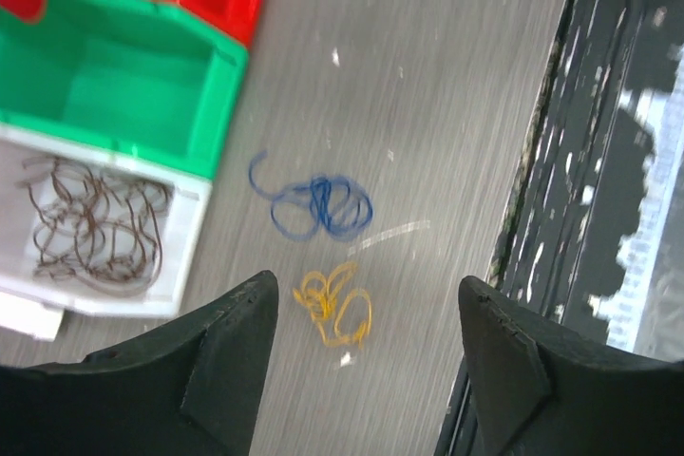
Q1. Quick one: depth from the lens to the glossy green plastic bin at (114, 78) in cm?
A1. 39.0 centimeters

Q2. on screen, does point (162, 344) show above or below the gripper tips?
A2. below

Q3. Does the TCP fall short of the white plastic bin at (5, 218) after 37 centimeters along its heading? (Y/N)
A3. N

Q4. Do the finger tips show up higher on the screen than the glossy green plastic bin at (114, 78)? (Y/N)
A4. N

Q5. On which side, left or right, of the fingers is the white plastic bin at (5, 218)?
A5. left

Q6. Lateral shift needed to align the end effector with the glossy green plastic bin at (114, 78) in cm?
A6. left by 24.5 centimeters

